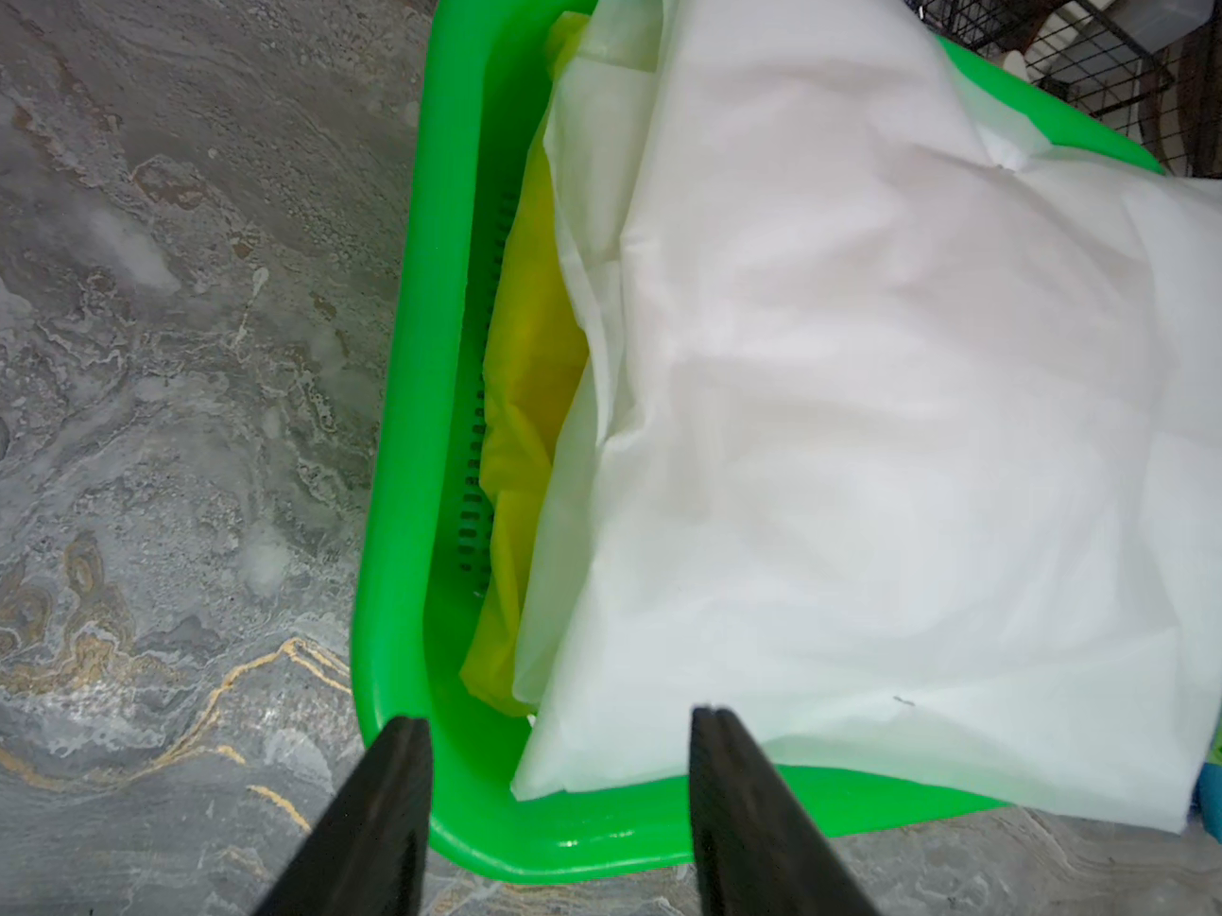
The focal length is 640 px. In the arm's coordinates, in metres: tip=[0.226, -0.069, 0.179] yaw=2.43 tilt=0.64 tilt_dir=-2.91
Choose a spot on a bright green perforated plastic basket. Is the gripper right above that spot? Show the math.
Bright green perforated plastic basket: pixel (444, 285)
Spot straight below the gripper: (392, 518)
Gap right in the picture ~ -0.003 m
Gap up in the picture ~ 0.071 m
Picture right, in the arm's axes = (cos(yaw), sin(yaw)) = (cos(2.43), sin(2.43)) = (-0.757, 0.653)
Picture up, in the arm's axes = (-sin(yaw), cos(yaw)) = (-0.653, -0.757)
Move = gap right * picture right + gap up * picture up = -0.003 * (-0.757, 0.653) + 0.071 * (-0.653, -0.757) = (-0.044, -0.056) m
Goal = tip + move = (0.226, -0.069) + (-0.044, -0.056) = (0.182, -0.125) m
Length of the move = sqrt((-0.044)**2 + (-0.056)**2) = 0.071 m
Lined up (within 0.02 m)? 0.071 >= 0.02, so no
